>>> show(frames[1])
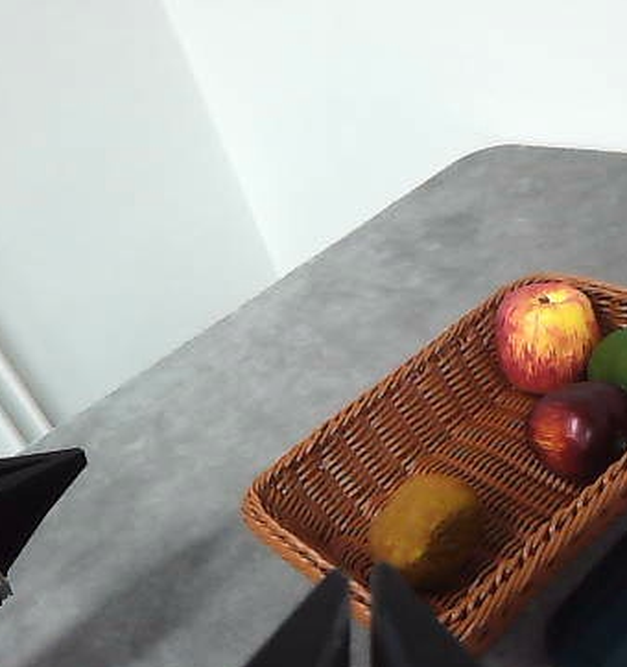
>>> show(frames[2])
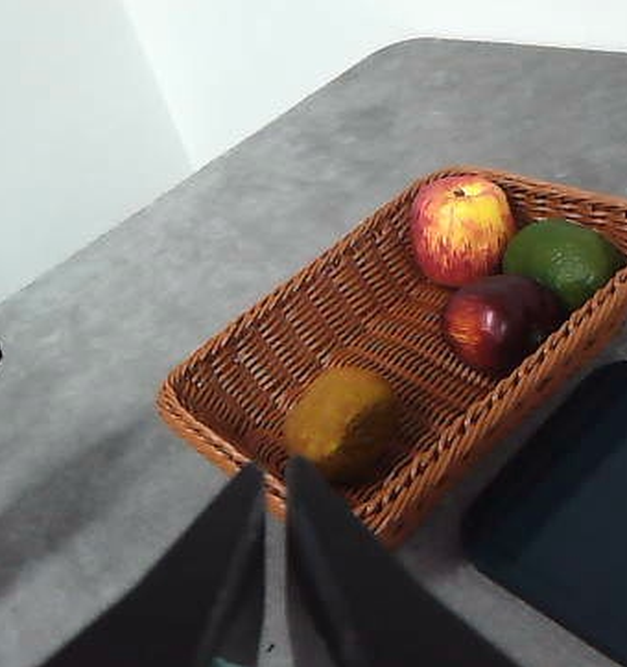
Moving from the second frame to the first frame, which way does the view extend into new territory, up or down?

up

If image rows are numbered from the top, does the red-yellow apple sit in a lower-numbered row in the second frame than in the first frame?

yes

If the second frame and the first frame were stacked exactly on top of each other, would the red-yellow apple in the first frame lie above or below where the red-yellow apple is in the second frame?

below

